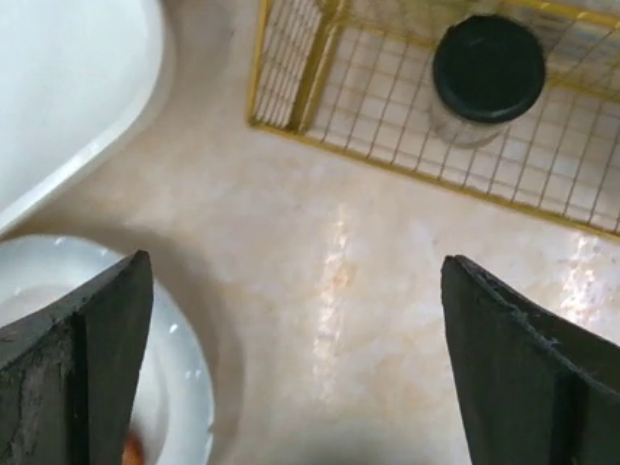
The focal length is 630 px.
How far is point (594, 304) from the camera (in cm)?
35.7
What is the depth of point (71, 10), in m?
0.414
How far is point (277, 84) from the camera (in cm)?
39.3
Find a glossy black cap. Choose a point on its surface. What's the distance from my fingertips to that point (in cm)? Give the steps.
Where the fingertips would meet: at (296, 267), depth ~ 14.9 cm
Glossy black cap: at (490, 68), depth ~ 23.3 cm
Forward = object depth - fingertip depth = 23.3 - 14.9 = 8.4 cm
Right of the fingertips ~ 7.0 cm
Down from the fingertips ~ -6.2 cm
Total distance = sqrt(forward**2 + right**2 + down**2) = sqrt(8.4**2 + 7.0**2 + (-6.2)**2) = 12.6 cm
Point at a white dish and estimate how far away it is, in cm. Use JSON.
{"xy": [29, 270], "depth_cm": 38.5}
